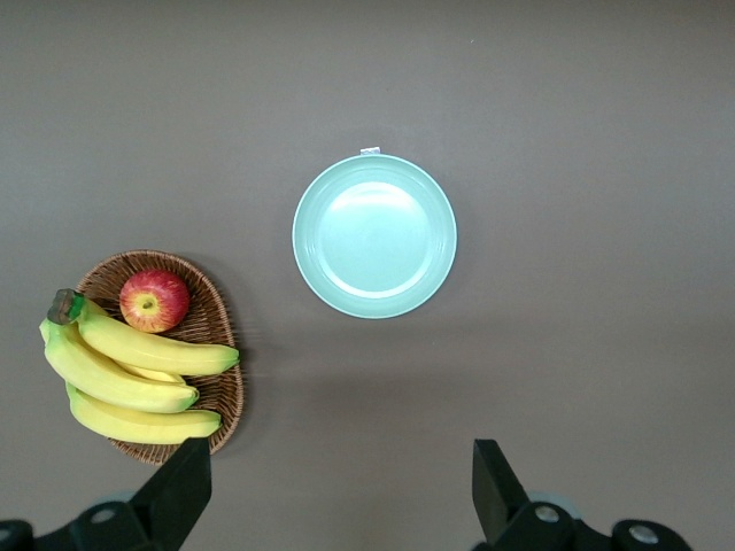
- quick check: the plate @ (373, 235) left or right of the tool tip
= right
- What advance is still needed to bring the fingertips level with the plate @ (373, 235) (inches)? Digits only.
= 15.5
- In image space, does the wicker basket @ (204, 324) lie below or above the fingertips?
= above
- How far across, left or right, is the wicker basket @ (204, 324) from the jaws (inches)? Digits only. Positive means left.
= +7.9
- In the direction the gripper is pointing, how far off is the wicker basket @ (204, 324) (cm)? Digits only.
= 39.5
